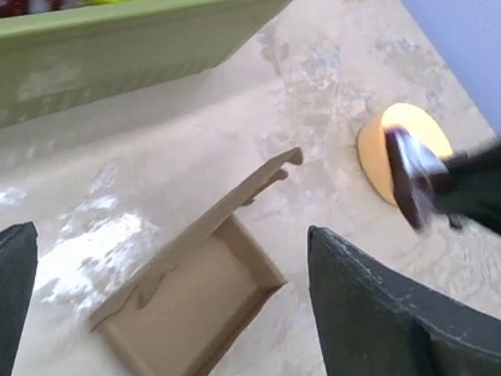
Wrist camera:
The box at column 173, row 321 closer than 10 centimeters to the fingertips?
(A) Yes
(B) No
B
